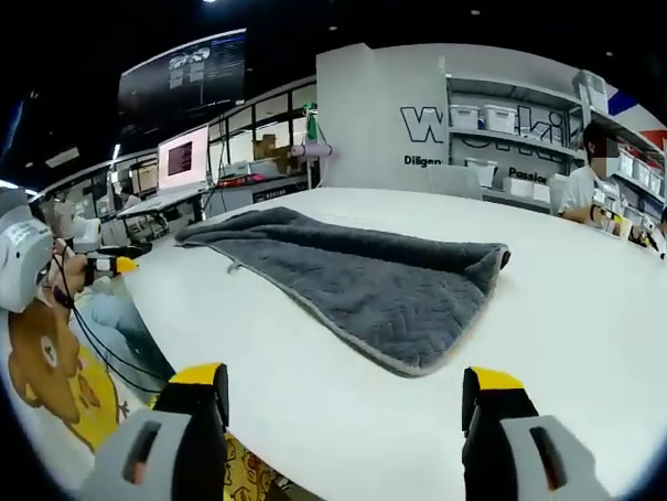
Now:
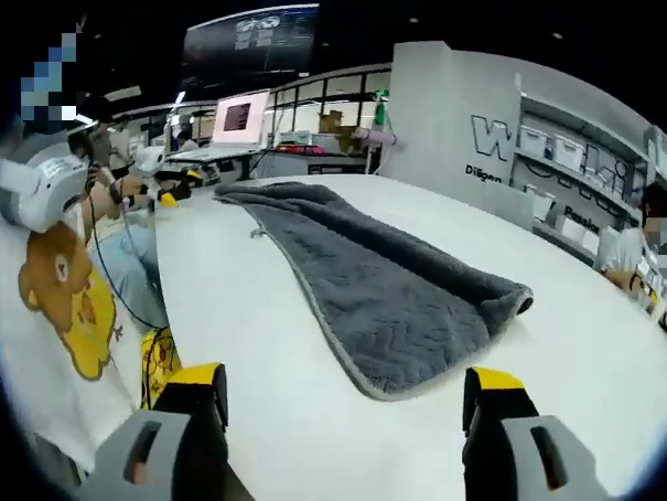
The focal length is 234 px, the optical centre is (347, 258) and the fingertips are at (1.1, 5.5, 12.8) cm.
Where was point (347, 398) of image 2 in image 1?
[381, 384]
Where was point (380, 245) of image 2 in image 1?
[358, 246]
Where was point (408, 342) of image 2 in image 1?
[419, 320]
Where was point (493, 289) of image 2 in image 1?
[472, 255]
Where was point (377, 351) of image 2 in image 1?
[397, 336]
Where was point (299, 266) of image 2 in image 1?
[288, 286]
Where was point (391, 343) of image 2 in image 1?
[406, 325]
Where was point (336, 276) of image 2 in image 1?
[329, 285]
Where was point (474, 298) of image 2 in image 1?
[458, 267]
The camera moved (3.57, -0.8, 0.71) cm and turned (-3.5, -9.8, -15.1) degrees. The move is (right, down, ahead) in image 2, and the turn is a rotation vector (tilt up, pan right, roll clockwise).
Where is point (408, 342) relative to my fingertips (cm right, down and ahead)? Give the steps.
In image 1: (419, 320)
Lens distortion: small
With the camera's turn undone = (419, 320) rotated by (3.5, 9.8, 15.1) degrees = (445, 331)
Shift in x = 445 - 408 = 37 px
Pixels from centre = 445 - 347 = 98 px
Depth = (focal length * move right - pixels from centre * move ahead) / shift = (234 * 3.57 - 98 * 0.71) / 37 = (835.38 - 69.58) / 37 = 765.8 / 37 = 20.7 cm
Right of the camera ~ 5.8 cm
Down from the camera ~ 8.0 cm
Offset = (right, down, depth) - fingertips = (5.8, 8.0, 20.7) - (1.1, 5.5, 12.8) = (4.7, 2.5, 7.9) cm
Between the fingers? no
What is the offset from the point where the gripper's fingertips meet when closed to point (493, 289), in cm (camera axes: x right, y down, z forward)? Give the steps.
In image 1: (472, 255)
Lens distortion: too large to triangulate
Depth by eye ~ 26.6 cm
Right of the camera ~ 19.5 cm
Down from the camera ~ 4.2 cm
Offset = (right, down, depth) - fingertips = (19.5, 4.2, 26.6) - (1.1, 5.5, 12.8) = (18.4, -1.3, 13.8) cm
Between the fingers? no
